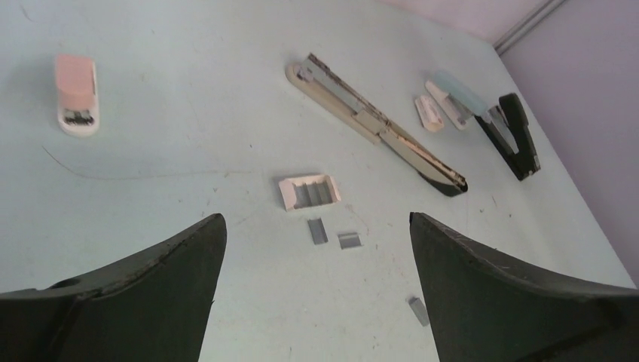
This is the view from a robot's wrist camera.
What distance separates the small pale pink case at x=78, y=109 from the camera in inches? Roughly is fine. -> 10 in
